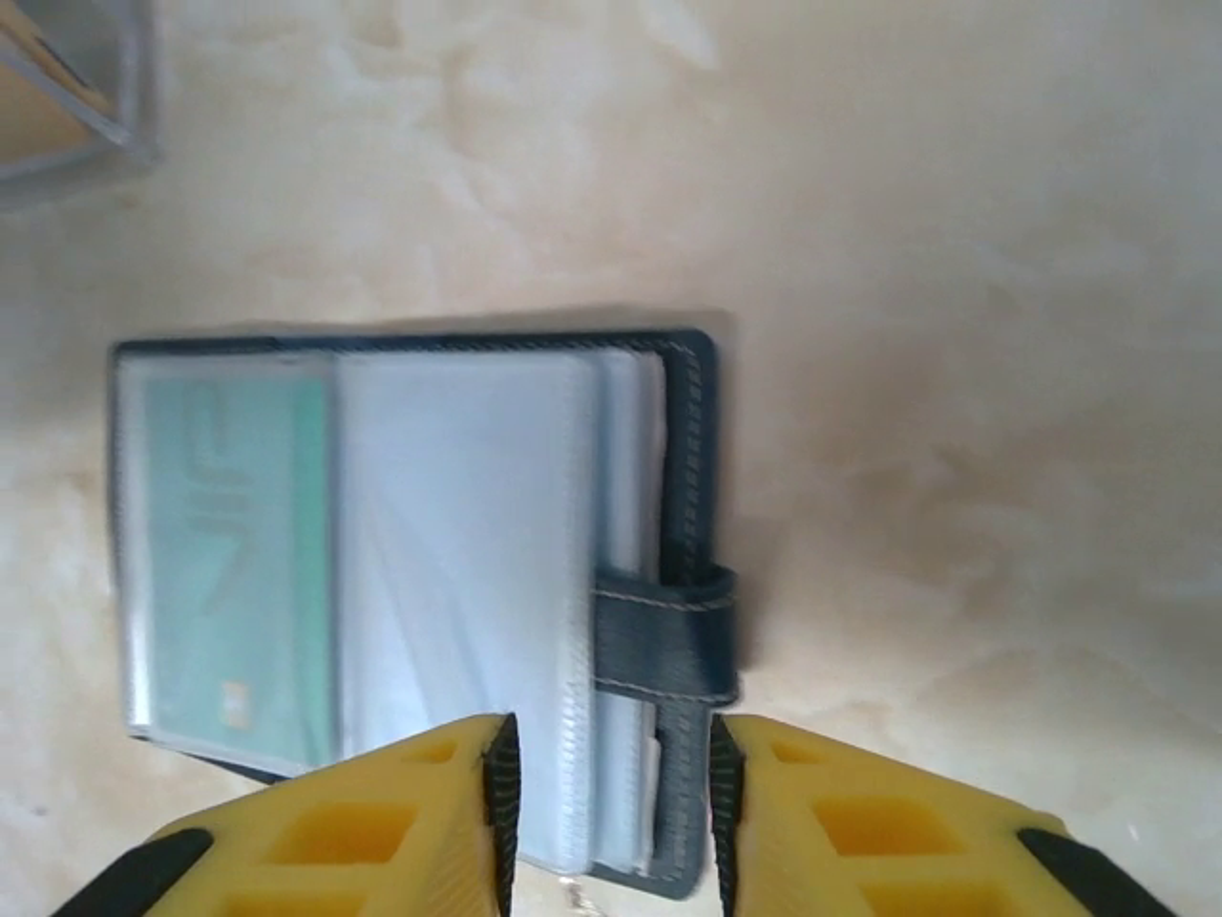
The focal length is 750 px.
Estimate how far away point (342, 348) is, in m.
0.16
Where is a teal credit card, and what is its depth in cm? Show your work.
Pixel: (235, 472)
Edge pixels: (231, 360), (240, 763)
Size in the image = sqrt((240 - 231)**2 + (763 - 360)**2) = 403 px
True size ~ 9.2 cm
Depth = focal length * true size / size in the image = 750 * 9.2 / 403 = 17.1 cm
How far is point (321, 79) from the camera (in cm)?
16.4
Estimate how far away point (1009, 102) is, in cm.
11.3
